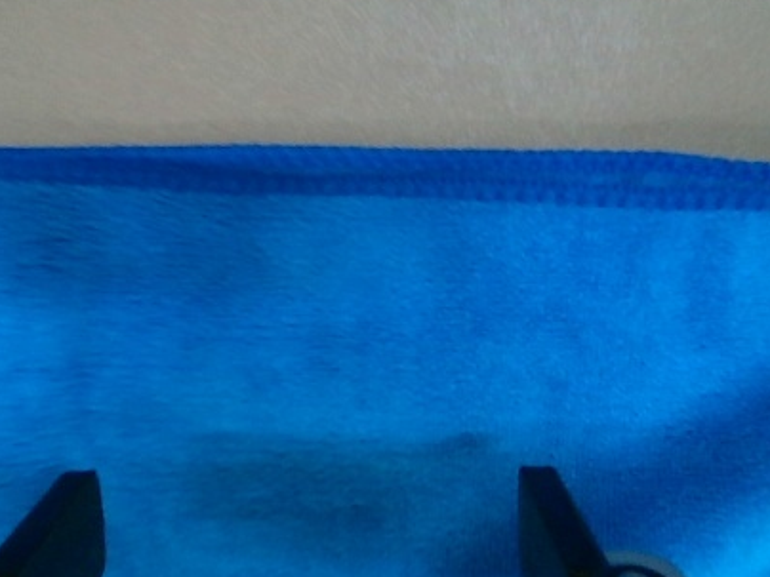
Input: Where in the image can you see the towel?
Output: (355,332)
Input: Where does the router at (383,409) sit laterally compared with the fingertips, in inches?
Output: There isn't a router in this view.
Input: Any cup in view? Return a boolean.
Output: False
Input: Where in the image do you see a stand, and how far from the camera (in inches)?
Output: I don't see the stand anywhere in the frame.
